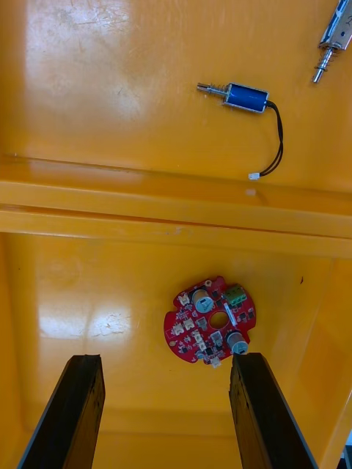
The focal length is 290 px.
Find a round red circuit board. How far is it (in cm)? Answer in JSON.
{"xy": [203, 321], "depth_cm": 27.2}
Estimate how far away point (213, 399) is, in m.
0.321
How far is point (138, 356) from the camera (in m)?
0.297
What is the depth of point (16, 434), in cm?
30.7
